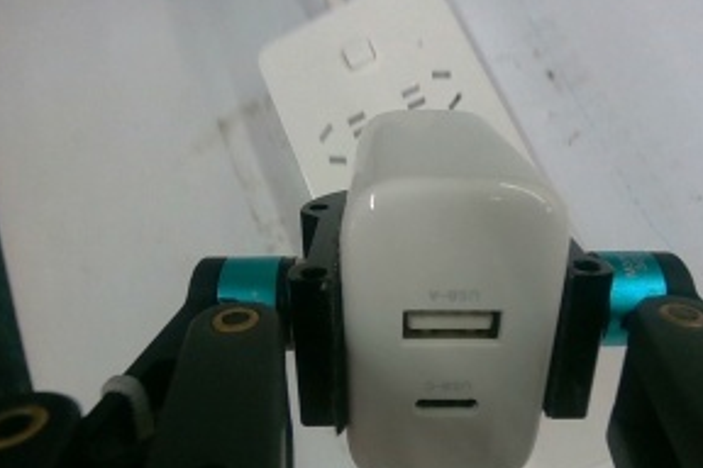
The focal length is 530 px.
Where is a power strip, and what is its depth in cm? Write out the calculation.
Location: (379, 59)
Edges: (295, 152), (477, 61)
Size in the image = √((477 − 295)² + (152 − 61)²) = 203 px
Actual size ≈ 8.4 cm
Distance from the camera = focal length × actual size ÷ size in the image = 530 × 8.4 ÷ 203 = 21.9 cm
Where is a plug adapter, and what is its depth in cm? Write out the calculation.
Location: (455, 223)
Edges: (342, 297), (560, 297)
Size in the image = 560 − 342 = 218 px
Actual size ≈ 3.3 cm
Distance from the camera = focal length × actual size ÷ size in the image = 530 × 3.3 ÷ 218 = 8.0 cm
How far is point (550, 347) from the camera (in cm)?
8.6
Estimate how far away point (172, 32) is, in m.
0.29
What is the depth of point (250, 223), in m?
0.26
